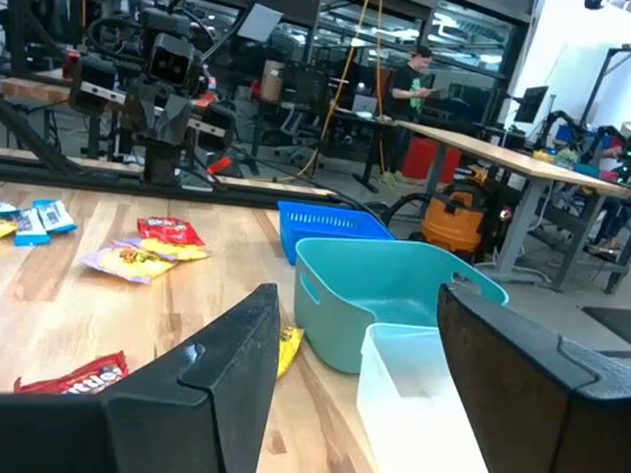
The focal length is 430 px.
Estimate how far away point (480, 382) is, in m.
0.086
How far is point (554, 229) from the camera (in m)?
3.482
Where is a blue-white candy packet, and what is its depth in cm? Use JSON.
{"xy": [57, 221], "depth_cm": 51.3}
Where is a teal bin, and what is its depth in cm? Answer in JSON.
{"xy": [368, 281], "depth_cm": 50.7}
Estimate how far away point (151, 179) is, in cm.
70.7
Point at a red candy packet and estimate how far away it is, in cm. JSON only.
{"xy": [167, 229], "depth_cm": 56.1}
